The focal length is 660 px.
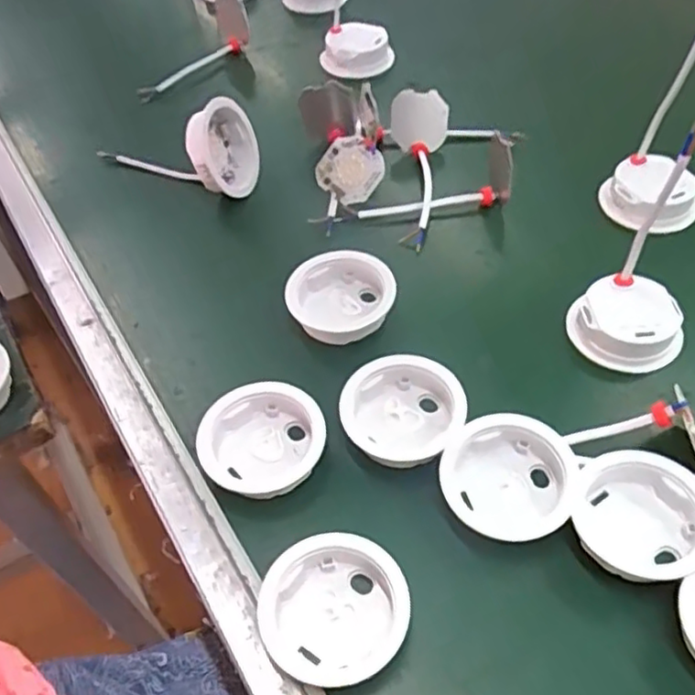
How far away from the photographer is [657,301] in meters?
0.437

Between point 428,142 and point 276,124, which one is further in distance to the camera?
point 276,124

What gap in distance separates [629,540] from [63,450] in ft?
2.752

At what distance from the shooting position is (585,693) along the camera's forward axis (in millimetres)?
305

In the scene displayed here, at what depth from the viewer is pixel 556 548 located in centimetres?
34.8

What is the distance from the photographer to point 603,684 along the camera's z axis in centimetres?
30.7

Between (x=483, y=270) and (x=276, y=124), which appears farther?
(x=276, y=124)

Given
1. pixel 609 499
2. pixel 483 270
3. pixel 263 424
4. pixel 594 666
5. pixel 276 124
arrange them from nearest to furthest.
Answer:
1. pixel 594 666
2. pixel 609 499
3. pixel 263 424
4. pixel 483 270
5. pixel 276 124

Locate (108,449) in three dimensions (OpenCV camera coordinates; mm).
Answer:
(-445, 191, 1219)

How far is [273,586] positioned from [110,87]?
106.7 centimetres

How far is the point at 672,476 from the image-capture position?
35.2 centimetres

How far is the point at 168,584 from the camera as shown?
997 mm

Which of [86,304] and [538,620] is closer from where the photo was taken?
[538,620]

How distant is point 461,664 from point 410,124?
43.2 cm

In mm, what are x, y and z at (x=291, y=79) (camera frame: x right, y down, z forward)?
(-57, -272, 706)

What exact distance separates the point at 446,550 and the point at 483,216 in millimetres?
293

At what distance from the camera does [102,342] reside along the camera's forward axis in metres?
0.446

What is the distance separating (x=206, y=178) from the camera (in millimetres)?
531

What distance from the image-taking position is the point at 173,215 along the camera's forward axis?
65.5 cm

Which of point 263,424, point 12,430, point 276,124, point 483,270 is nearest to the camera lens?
point 263,424

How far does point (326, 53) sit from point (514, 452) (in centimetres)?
47.8

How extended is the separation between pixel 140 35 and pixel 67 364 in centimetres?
60.9

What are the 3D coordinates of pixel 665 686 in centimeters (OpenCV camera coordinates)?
(15.3, 16.3, 30.4)
